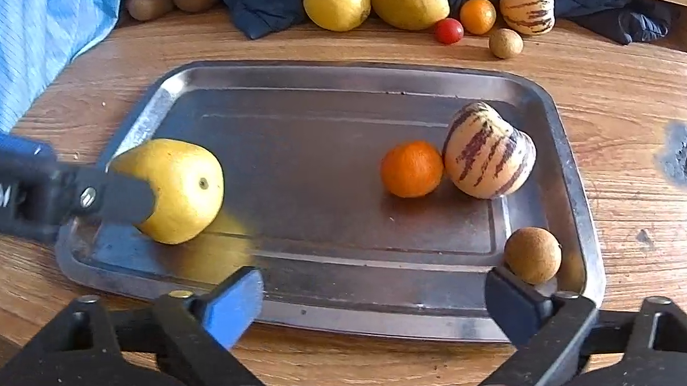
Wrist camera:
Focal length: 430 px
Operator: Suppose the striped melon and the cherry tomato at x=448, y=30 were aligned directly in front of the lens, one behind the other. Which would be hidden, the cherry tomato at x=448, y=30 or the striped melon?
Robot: The cherry tomato.
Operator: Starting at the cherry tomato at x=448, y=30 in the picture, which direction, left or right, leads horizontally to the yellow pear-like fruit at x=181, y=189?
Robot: Left.
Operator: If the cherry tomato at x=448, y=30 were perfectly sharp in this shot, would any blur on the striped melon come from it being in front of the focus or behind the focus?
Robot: In front of the focus.
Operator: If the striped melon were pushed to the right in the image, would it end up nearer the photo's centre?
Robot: No.
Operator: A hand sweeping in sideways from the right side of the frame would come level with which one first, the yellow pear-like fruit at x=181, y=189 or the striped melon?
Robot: The striped melon.
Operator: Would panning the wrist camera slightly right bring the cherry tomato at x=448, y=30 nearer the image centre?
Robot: Yes.
